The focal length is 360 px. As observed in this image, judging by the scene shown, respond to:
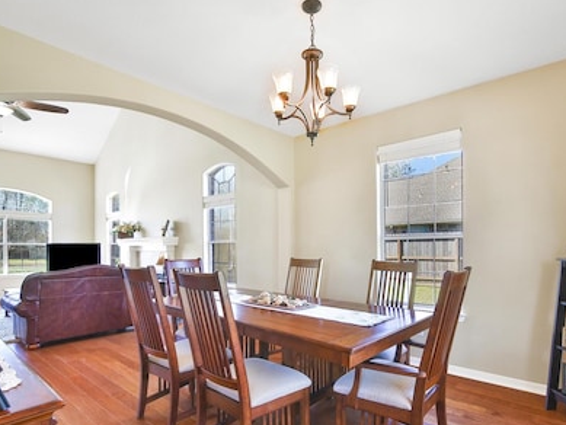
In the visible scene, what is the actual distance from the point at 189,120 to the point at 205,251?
8.82 feet

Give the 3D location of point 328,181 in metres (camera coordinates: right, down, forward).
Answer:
(0.54, -0.35, 4.24)

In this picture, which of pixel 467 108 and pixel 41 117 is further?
pixel 41 117

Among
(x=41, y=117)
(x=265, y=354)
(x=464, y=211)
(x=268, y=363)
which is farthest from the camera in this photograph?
(x=41, y=117)

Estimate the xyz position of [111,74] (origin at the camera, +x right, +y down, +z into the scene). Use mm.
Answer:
(-1398, -1105, 3090)

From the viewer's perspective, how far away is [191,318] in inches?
72.3

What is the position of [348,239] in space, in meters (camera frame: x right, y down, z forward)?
(0.75, 0.32, 3.97)

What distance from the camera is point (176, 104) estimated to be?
3523 mm

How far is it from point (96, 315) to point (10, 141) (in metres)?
5.30

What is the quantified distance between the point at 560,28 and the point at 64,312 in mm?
5247

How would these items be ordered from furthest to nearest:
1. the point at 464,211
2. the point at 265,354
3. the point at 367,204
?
the point at 367,204 → the point at 464,211 → the point at 265,354

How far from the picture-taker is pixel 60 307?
161 inches

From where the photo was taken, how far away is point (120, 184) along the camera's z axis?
802 centimetres

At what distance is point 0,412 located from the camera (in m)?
0.99

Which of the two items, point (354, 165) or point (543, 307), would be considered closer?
point (543, 307)

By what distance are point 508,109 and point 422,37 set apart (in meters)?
1.06

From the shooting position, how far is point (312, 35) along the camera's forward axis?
2.48m

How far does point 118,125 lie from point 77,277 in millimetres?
4771

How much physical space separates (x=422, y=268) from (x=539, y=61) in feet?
6.30

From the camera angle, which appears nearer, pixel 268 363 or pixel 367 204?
pixel 268 363

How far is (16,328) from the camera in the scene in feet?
14.2

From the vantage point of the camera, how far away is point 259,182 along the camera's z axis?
4.93 metres

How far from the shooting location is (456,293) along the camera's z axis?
1690 millimetres
